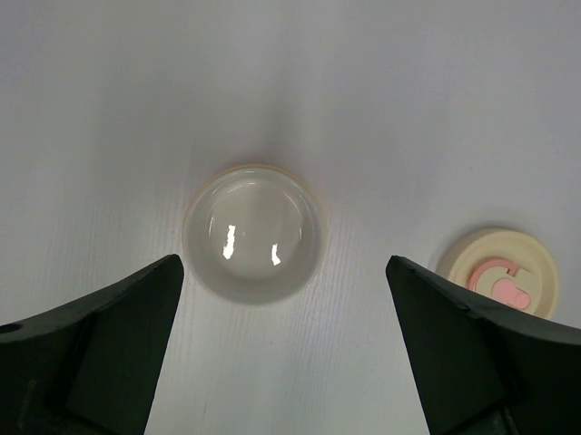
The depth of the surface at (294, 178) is 32.2 centimeters.
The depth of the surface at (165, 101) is 30.9 centimeters.
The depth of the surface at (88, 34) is 30.0 centimeters.
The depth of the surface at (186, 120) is 31.2 centimeters.
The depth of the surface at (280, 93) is 31.7 centimeters.
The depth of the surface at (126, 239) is 31.6 centimeters.
